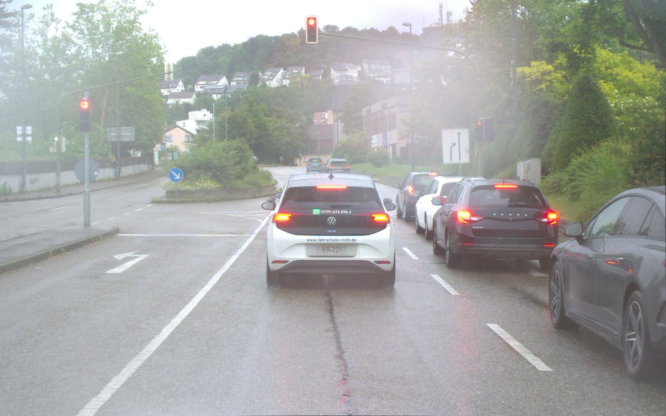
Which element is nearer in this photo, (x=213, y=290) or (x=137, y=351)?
(x=137, y=351)

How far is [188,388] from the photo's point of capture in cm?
868

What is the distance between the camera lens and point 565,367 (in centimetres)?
984

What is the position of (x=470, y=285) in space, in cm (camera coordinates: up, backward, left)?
(-114, -1675, -197)

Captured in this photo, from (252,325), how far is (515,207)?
7462 millimetres

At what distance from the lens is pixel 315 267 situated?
1549 centimetres

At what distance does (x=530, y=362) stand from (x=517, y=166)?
1403 inches

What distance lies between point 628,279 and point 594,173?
25.5 m

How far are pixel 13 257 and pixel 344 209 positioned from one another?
6.63 metres

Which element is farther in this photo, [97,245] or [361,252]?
[97,245]

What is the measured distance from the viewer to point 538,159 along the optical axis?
42293 mm

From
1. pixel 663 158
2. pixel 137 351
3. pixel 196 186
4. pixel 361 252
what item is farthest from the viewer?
pixel 196 186

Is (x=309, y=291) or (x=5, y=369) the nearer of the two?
(x=5, y=369)

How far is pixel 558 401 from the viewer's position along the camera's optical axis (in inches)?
325

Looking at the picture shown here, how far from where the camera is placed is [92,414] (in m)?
7.71

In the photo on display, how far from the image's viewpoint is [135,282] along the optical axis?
54.8ft

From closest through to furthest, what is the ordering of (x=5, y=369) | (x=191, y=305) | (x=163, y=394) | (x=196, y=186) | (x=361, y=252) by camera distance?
(x=163, y=394) < (x=5, y=369) < (x=191, y=305) < (x=361, y=252) < (x=196, y=186)

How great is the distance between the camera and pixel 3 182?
60748 millimetres

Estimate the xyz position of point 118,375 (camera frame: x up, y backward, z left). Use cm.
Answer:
(-133, -924, 165)

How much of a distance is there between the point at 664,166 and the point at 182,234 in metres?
11.3

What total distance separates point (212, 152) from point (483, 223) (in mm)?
33121

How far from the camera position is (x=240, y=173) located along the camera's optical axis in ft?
169

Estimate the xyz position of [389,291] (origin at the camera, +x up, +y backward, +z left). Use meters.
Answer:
(-1.17, -15.87, -0.78)
